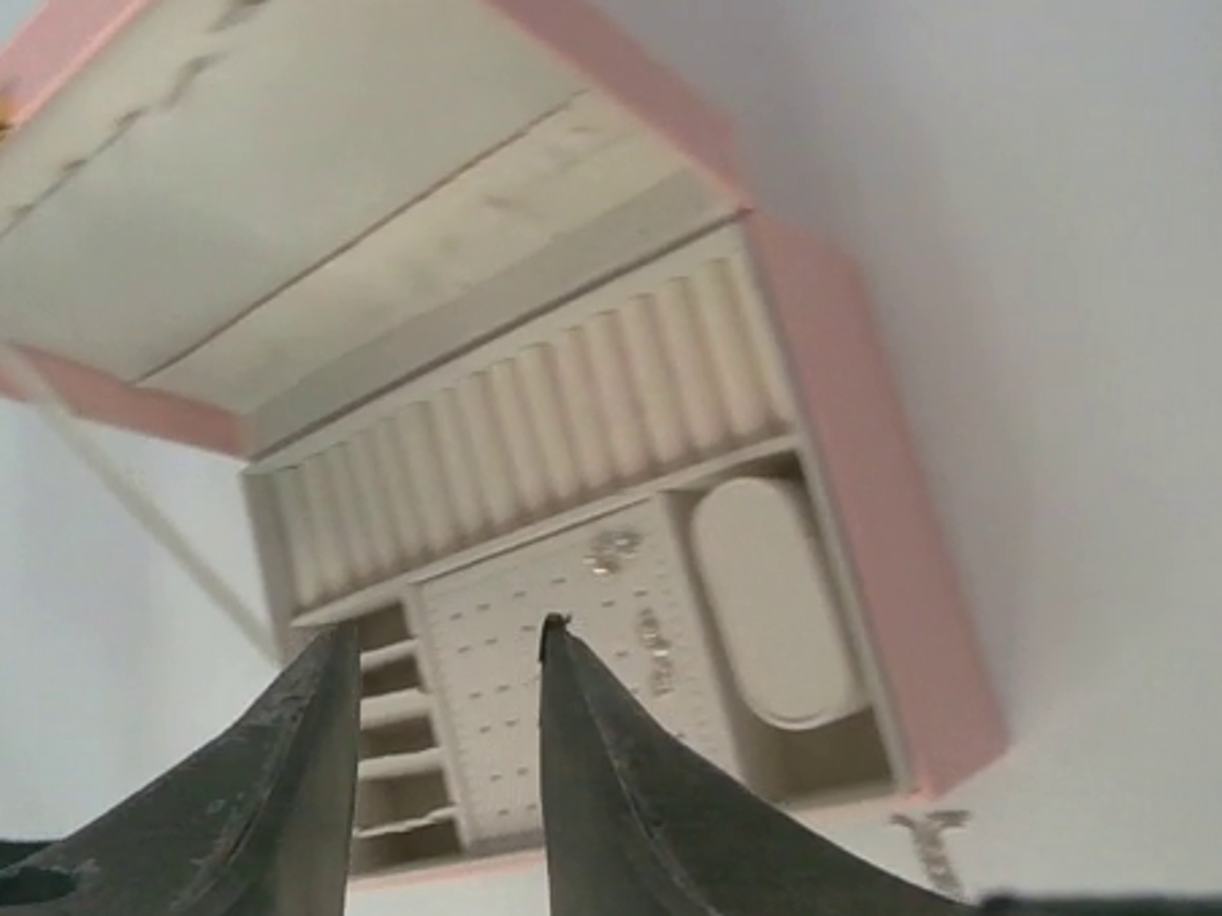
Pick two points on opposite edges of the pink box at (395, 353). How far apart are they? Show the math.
Real span ≈ 28.5 cm
Opposite edges: (41, 10), (857, 799)
Apparent span = √((857 - 41)² + (799 - 10)²) = 1135 px
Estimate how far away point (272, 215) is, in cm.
34.6
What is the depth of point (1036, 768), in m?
0.36
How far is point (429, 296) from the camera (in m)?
0.40
